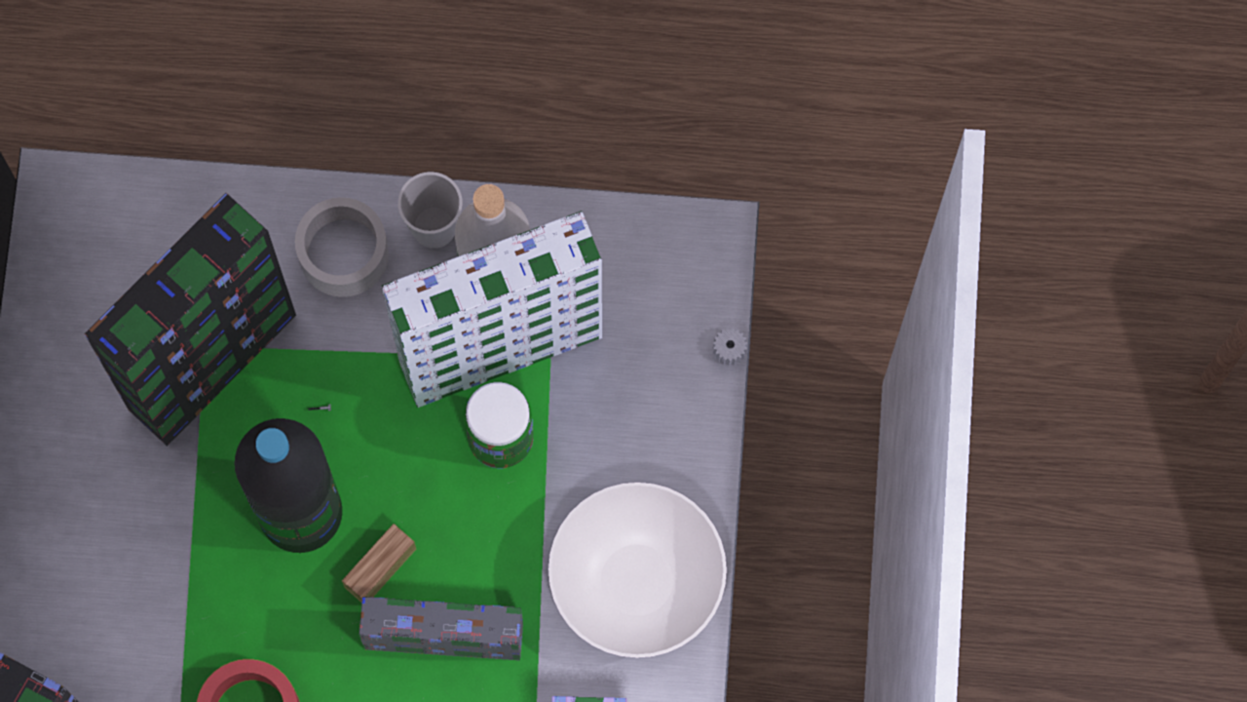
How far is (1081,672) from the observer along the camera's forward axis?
425.6 centimetres

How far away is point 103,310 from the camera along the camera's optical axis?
3.564 metres

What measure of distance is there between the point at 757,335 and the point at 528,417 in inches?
38.63

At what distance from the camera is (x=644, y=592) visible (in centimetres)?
348.5

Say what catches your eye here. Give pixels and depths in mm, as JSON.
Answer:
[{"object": "box", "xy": [441, 628], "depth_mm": 3387}, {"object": "gear", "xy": [732, 340], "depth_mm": 3538}]

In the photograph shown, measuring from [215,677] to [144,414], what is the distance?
0.276 meters

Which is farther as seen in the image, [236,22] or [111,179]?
[236,22]

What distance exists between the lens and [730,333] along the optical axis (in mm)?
3538

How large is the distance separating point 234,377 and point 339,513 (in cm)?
19.3

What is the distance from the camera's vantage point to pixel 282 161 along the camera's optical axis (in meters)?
4.423

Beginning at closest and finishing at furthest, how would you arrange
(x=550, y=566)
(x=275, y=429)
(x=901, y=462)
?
(x=275, y=429)
(x=550, y=566)
(x=901, y=462)

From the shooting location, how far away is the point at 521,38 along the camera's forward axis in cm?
446.9

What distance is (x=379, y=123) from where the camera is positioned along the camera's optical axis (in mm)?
4437

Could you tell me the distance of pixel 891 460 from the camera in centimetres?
406.2

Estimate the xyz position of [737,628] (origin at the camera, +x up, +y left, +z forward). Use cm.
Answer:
(-35.2, -14.5, 426.8)

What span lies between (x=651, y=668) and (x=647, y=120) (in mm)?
1158

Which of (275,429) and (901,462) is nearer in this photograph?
(275,429)

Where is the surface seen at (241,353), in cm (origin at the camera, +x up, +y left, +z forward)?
(-0.3, 39.7, 349.7)
